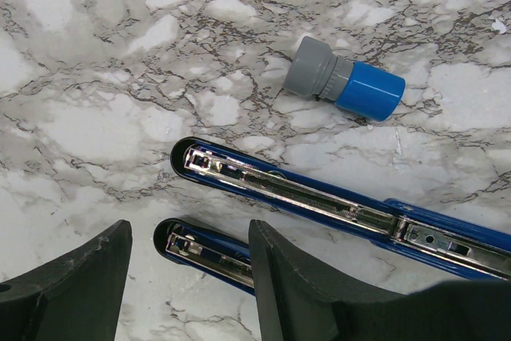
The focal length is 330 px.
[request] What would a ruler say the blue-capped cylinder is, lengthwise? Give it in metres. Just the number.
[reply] 0.063
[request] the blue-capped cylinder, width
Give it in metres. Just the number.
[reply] 0.025
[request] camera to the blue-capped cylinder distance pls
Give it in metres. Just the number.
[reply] 0.186
